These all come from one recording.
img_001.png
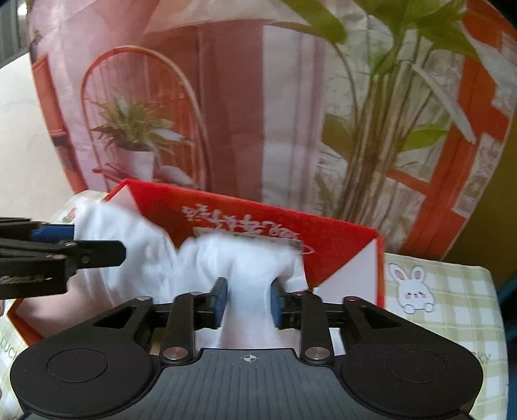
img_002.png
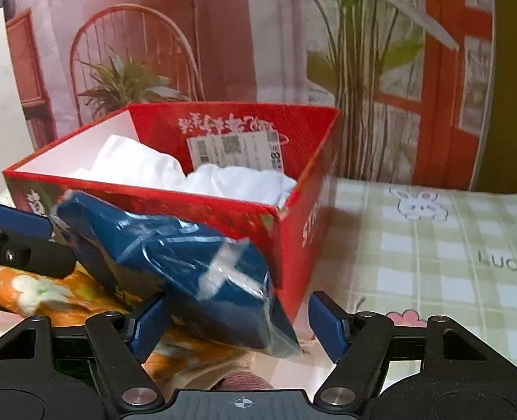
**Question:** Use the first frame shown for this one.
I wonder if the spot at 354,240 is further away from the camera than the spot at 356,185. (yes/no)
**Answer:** no

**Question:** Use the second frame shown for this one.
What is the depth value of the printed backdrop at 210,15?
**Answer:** 53.1cm

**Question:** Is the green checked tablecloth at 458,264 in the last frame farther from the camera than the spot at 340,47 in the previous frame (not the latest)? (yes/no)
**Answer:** yes

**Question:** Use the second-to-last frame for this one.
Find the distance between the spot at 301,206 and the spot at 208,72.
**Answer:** 28.9cm

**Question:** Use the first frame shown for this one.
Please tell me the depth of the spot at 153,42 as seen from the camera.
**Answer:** 31.9cm

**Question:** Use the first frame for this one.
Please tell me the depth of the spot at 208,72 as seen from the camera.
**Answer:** 33.5cm

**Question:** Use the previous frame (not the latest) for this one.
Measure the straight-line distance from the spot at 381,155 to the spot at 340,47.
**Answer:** 16.8cm

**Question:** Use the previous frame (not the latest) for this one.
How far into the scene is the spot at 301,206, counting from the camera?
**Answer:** 44.0cm

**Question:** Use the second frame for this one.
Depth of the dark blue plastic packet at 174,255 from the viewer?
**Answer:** 13.8cm

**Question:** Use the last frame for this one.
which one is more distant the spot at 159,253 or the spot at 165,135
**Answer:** the spot at 165,135

